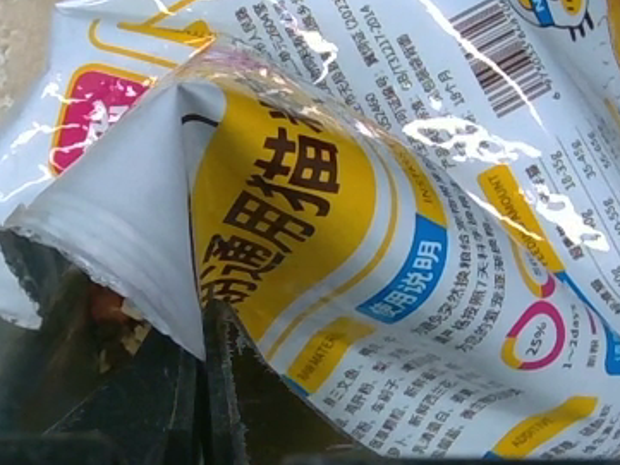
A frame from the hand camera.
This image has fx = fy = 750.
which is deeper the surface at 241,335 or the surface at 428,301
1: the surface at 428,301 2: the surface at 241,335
1
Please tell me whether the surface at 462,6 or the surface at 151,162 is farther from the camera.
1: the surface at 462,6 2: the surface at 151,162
1
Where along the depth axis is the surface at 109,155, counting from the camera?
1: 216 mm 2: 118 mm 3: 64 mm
2
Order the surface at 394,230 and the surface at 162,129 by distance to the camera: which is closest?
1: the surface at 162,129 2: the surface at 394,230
1
